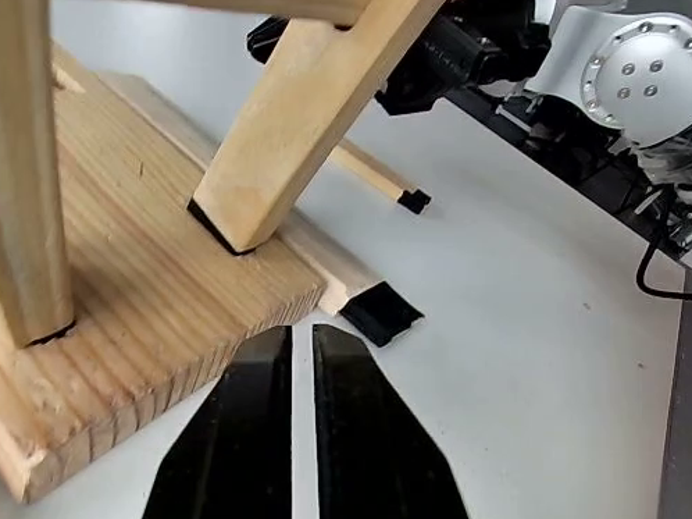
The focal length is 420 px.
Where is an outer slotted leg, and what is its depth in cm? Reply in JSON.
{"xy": [324, 71], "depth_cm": 14.8}
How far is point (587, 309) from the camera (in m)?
0.344
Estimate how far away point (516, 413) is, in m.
0.228
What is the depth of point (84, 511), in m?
0.124
